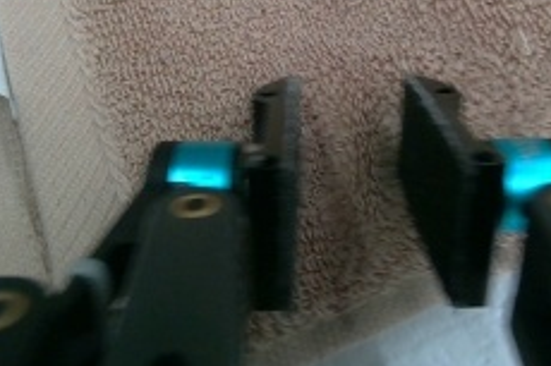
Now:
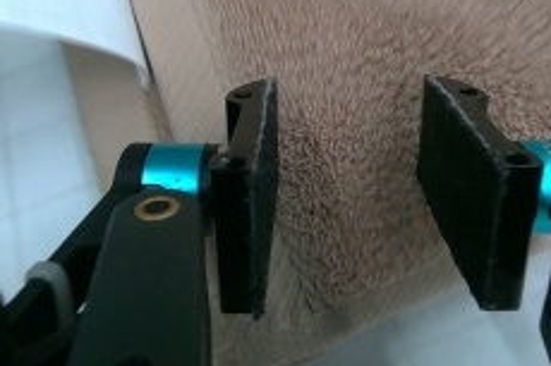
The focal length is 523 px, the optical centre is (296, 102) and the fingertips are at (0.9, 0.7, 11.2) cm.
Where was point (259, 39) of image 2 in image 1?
[144, 78]
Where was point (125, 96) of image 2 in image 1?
out of view
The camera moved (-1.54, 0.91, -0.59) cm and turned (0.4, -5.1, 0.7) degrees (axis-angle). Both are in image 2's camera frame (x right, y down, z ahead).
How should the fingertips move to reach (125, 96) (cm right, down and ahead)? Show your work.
Match in image 1: out of view, so can't triangulate
Depth ≈ 13.6 cm
Right of the camera = (x − centre x) × depth ÷ focal length = (125 − 296) × 13.6 ÷ 523 = -4.4 cm
Down from the camera = (y − centre y) × depth ÷ focal length = (96 − 102) × 13.6 ÷ 523 = -0.2 cm
Offset = (right, down, depth) − fingertips = (-4.4, -0.2, 13.6) − (0.9, 0.7, 11.2) = (-5.3, -0.9, 2.4) cm
Between the fingers? no
